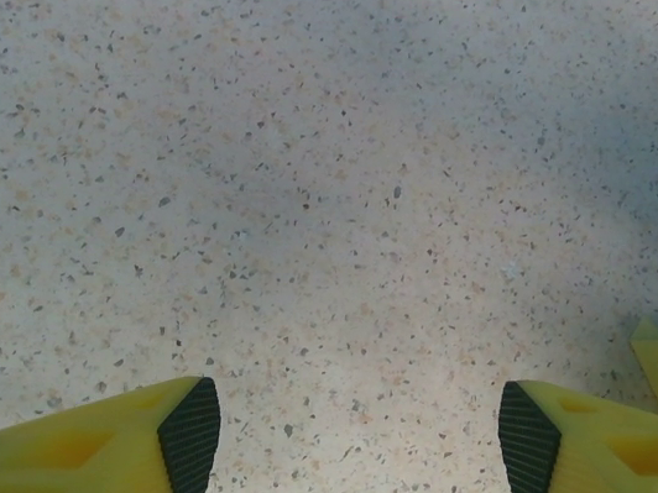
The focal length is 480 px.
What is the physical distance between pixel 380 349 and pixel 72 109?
0.490ft

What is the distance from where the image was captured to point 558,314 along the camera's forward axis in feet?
0.72

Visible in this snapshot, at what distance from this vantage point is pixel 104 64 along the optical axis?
0.18m

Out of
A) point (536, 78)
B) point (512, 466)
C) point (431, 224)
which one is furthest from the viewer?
point (536, 78)

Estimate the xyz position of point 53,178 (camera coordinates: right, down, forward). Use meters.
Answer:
(-0.098, -0.024, 0.175)

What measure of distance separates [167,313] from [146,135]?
0.07m

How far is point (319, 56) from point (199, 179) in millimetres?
77

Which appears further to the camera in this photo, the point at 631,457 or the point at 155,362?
the point at 155,362

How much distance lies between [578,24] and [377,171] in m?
0.15

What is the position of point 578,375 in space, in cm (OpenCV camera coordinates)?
(11.5, 6.0, 21.9)

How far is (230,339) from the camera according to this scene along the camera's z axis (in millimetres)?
182

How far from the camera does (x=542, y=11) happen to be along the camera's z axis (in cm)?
24.8

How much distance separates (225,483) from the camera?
0.573ft

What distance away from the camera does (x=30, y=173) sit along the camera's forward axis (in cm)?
17.3

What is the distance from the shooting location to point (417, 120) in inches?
8.55

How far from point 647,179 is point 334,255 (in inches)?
7.16

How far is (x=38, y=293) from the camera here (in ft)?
0.55

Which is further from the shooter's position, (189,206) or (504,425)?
(189,206)

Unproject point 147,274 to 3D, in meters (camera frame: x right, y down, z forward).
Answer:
(-0.066, 0.010, 0.178)

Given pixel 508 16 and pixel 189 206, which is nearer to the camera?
pixel 189 206

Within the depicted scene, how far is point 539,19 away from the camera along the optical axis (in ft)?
0.81

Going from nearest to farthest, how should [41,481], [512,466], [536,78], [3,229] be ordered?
[41,481], [512,466], [3,229], [536,78]

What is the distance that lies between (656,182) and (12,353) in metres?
0.30
